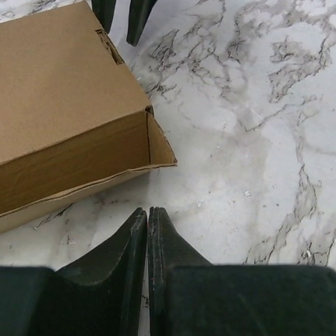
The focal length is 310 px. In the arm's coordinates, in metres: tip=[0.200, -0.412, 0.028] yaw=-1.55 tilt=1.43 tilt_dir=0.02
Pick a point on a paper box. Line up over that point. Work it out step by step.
Paper box: at (12, 117)
Where the gripper would land: (149, 227)
Offset right in the image ≈ -0.058 m
Offset up in the image ≈ 0.029 m
Image right, in the arm's axes = (cos(yaw), sin(yaw)) = (cos(-1.55), sin(-1.55)) = (0.021, -1.000)
Image up, in the arm's axes = (-sin(yaw), cos(yaw)) = (1.000, 0.021)
Move = offset right · image right + offset up · image up = -0.058 · (0.021, -1.000) + 0.029 · (1.000, 0.021) = (0.028, 0.059) m
Goal = tip + move = (0.200, -0.412) + (0.028, 0.059) = (0.228, -0.353) m
Length of the move = √(0.028² + 0.059²) = 0.065 m
Already lined up (within 0.02 m)? 0.065 ≥ 0.02, so no
